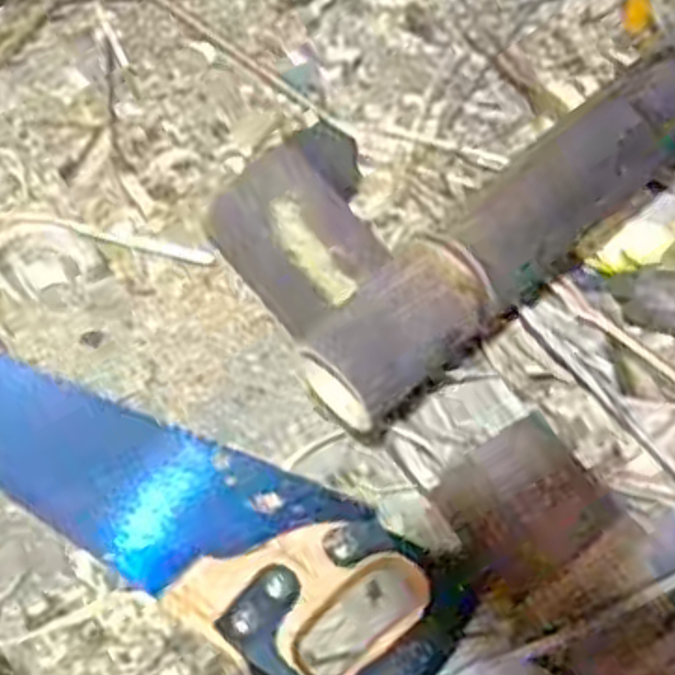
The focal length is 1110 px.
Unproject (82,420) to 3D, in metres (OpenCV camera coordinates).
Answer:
(-0.148, 0.048, 0.633)

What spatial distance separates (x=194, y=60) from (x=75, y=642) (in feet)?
1.285

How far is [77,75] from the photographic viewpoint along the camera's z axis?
0.729 meters

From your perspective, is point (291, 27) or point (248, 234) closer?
point (248, 234)

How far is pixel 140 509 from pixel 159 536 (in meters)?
0.018

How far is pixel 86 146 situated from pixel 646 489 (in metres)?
0.403

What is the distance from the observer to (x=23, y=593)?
0.598 meters

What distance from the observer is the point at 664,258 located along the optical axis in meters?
0.727

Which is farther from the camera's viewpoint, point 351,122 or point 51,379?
point 351,122

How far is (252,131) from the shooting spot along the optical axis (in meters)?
0.733

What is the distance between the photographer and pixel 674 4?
0.816 m

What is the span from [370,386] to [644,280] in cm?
25.6

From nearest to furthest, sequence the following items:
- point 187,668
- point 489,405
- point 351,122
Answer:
point 187,668 → point 489,405 → point 351,122

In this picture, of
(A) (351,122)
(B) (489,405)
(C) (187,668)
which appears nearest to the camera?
(C) (187,668)

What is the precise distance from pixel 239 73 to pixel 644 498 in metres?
0.375

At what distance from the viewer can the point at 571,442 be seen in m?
0.661

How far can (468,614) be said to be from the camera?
62.3 cm

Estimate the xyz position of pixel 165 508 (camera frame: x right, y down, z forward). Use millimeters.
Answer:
(-97, 95, 616)

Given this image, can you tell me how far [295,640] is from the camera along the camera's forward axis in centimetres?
59.0

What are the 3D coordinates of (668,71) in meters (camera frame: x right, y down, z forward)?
(0.223, -0.181, 0.772)

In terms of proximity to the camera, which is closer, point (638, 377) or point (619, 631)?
point (619, 631)

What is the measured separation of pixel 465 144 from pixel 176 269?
21.2cm

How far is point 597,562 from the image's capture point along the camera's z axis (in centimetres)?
63.9
